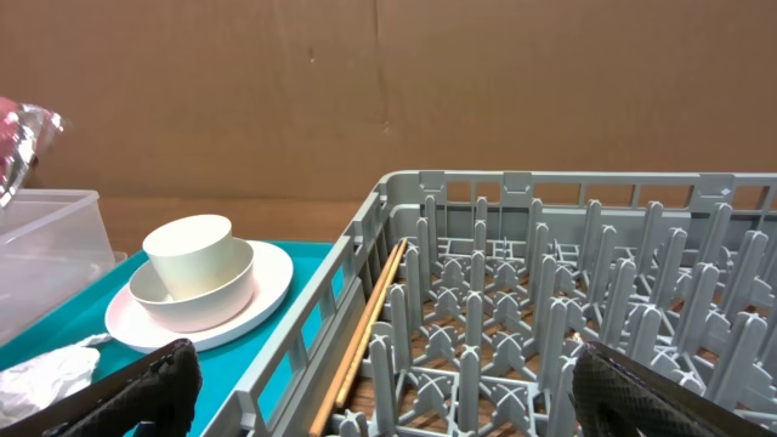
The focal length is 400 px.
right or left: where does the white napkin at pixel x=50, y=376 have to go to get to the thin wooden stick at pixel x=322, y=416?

right

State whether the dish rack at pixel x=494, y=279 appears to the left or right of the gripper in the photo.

right

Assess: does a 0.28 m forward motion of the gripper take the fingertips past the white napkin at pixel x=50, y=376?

yes

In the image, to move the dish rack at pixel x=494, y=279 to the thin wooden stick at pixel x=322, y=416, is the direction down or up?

down

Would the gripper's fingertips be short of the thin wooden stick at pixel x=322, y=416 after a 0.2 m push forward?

no

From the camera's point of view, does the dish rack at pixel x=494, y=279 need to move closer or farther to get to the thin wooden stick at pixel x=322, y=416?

closer

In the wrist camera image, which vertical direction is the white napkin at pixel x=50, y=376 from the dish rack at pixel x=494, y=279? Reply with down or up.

down

